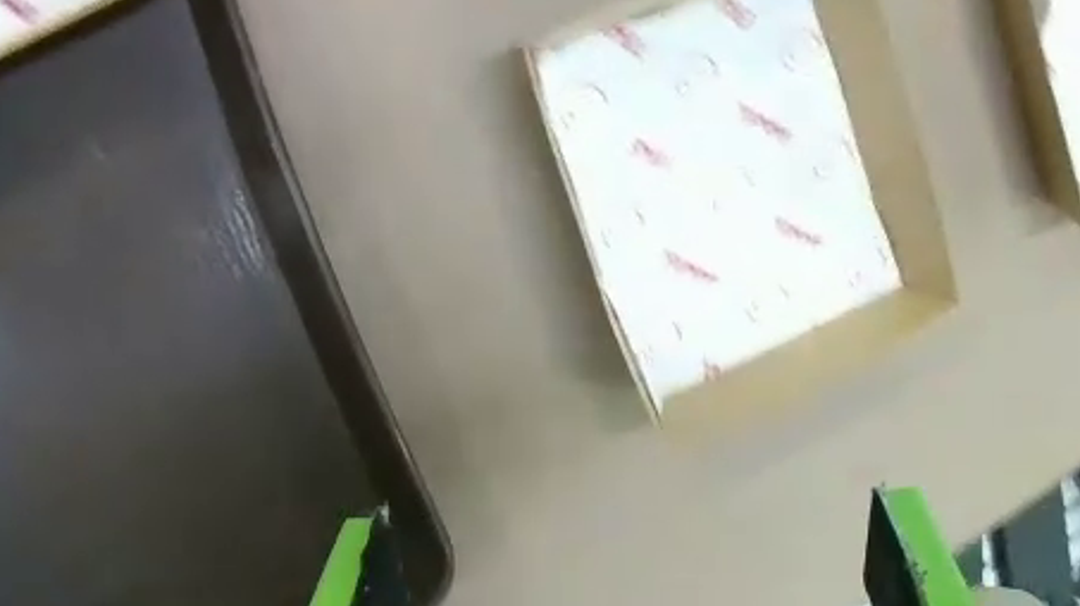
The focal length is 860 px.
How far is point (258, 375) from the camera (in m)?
0.269
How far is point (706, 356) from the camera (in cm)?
32.2
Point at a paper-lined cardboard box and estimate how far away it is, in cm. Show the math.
Pixel: (737, 141)
Edges: (586, 241), (919, 141)
Size in pixels = √((919 - 586)² + (241 - 141)²) = 348 px
Actual size ≈ 13.0 cm
Distance from the camera = focal length · actual size / size in pixels = 860 · 13.0 / 348 = 32.1 cm
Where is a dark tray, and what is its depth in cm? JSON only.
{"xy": [144, 416], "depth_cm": 25.6}
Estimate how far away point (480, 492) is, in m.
0.300
